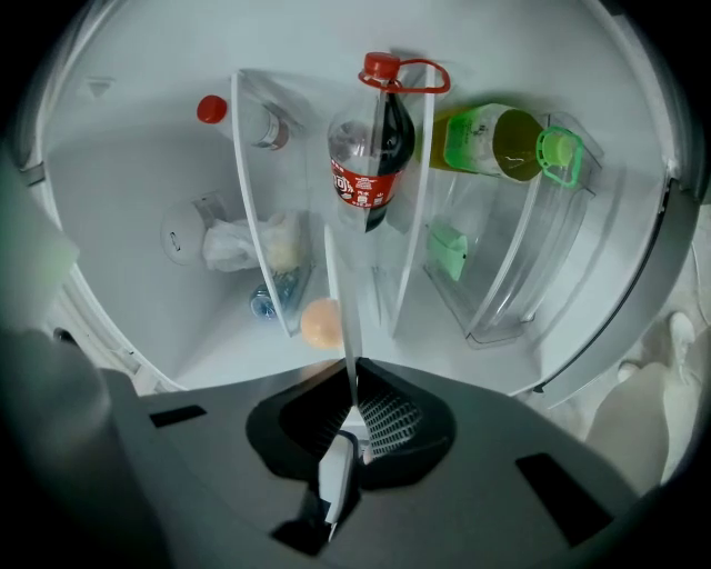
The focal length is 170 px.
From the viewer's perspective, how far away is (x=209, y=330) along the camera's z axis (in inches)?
11.93

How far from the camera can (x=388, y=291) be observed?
1.428ft

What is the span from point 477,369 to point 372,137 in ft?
1.308

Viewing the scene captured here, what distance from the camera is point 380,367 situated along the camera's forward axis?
0.308 feet

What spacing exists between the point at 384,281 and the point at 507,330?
1.049 feet

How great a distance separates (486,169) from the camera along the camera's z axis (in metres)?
0.153

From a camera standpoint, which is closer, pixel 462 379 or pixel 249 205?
pixel 249 205

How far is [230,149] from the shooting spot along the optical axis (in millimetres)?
312

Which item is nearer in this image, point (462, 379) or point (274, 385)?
point (274, 385)

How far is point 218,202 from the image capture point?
31.7 cm

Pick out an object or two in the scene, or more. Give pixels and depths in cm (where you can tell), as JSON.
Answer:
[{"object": "plate", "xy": [346, 332]}, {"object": "bag", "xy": [236, 246], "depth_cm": 29.4}, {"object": "cola bottle", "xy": [373, 145], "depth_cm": 15.0}, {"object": "egg", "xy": [322, 323], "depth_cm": 12.8}, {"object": "green bottle", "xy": [493, 140]}, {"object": "red-capped bottle", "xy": [240, 116]}]

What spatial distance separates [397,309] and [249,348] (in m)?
0.291

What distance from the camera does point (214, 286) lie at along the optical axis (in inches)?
13.20

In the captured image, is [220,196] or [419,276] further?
[419,276]

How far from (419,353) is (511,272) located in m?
0.214

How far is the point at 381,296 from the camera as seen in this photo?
42.2cm

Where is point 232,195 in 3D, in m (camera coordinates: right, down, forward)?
(-0.332, -0.232, 0.363)

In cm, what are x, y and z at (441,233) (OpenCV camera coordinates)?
(21.3, -11.7, 38.1)
